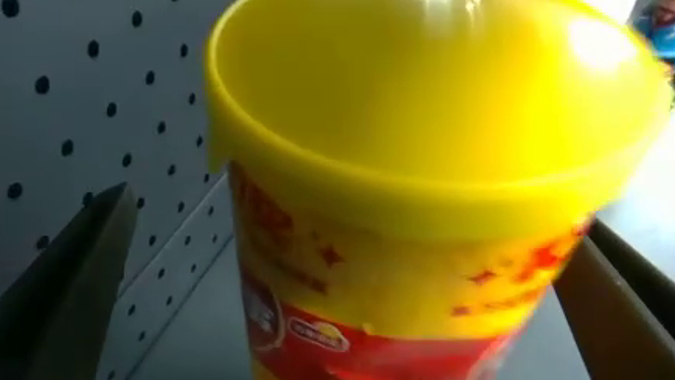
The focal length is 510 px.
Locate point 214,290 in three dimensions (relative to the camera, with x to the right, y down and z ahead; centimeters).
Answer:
(-7.5, 6.2, 30.4)

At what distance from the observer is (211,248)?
1.031ft

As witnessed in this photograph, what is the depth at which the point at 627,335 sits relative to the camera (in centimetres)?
9.1

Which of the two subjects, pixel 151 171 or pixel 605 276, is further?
pixel 151 171

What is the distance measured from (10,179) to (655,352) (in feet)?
0.582

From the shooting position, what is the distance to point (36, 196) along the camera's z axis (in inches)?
6.70

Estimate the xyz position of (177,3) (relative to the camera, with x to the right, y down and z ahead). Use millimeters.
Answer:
(-67, -78, 214)

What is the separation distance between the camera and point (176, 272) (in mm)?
277

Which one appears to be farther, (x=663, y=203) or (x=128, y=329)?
(x=663, y=203)

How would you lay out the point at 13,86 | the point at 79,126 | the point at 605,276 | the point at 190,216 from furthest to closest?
the point at 190,216 → the point at 79,126 → the point at 13,86 → the point at 605,276

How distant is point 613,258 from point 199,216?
0.735ft

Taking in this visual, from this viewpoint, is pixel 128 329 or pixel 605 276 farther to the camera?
pixel 128 329

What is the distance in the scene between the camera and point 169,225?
25.8 cm

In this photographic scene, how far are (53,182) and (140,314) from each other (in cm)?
10.1

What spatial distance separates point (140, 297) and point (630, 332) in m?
0.218

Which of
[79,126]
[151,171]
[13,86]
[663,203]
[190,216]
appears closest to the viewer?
[13,86]

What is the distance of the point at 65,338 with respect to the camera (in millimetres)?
81

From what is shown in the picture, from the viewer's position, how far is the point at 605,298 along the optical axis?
9.9 centimetres

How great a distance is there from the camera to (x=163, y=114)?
22.7cm

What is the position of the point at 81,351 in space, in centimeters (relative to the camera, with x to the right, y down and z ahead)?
(-4.6, 2.9, 8.6)

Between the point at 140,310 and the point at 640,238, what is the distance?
0.311m

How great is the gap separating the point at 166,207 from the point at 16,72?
0.355 feet

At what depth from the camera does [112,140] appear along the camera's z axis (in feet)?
0.655
